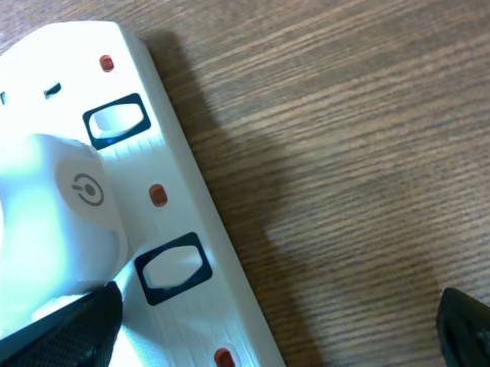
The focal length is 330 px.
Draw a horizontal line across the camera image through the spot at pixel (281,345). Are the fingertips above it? yes
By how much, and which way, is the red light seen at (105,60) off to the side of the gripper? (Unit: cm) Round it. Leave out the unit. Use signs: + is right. -6
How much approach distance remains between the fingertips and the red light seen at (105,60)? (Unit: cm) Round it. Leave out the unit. 5
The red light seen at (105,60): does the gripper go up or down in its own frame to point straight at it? up
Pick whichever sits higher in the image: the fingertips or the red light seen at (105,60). the red light seen at (105,60)
